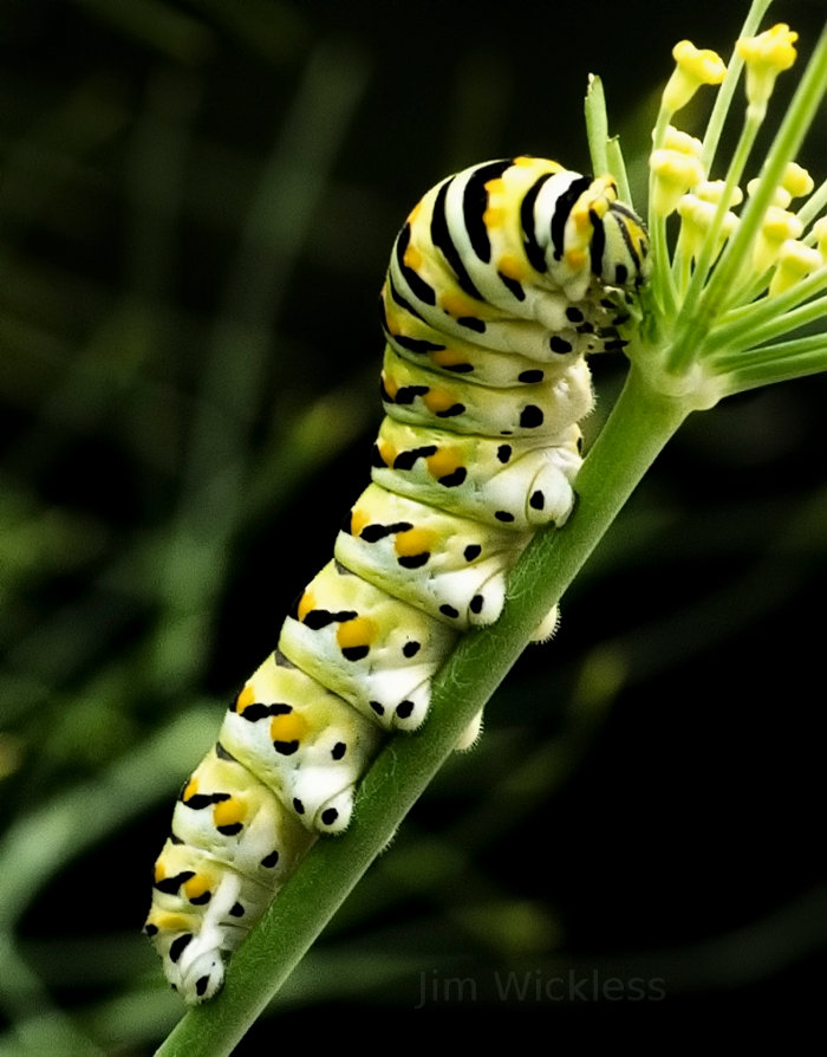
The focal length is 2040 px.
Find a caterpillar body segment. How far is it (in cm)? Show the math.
Location: (411, 530)
Edges: (181, 991), (583, 181)
Size in the image = √((583 − 181)² + (991 − 181)²) = 904 px
Actual size ≈ 3.7 cm
Depth = focal length × actual size ÷ size in the image = 2040 × 3.7 ÷ 904 = 8.3 cm
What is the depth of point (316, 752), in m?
0.08
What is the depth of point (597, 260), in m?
0.07
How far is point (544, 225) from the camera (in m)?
0.08
